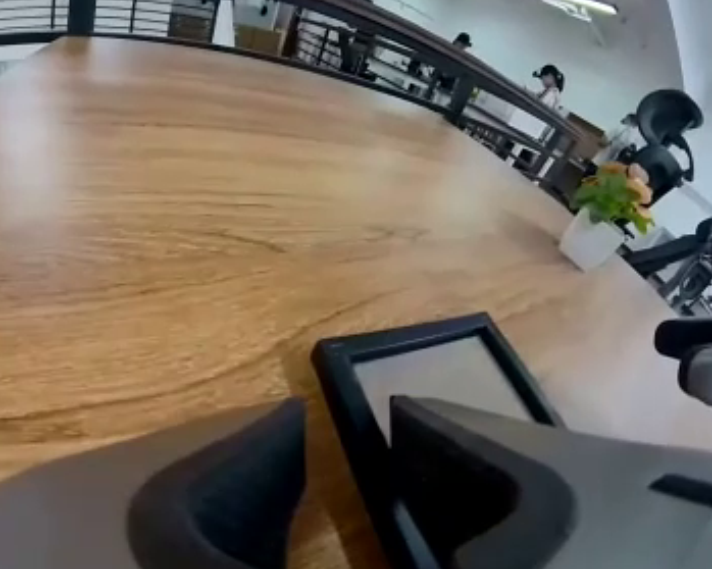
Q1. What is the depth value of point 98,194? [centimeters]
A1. 14.4 cm.

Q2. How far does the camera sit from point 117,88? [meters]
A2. 0.247 m.

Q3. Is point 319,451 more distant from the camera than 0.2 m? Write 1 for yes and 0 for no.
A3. 0

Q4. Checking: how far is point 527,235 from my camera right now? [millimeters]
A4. 361 mm.

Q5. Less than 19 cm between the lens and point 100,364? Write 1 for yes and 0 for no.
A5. 1

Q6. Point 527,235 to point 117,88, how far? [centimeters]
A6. 52.0 cm.

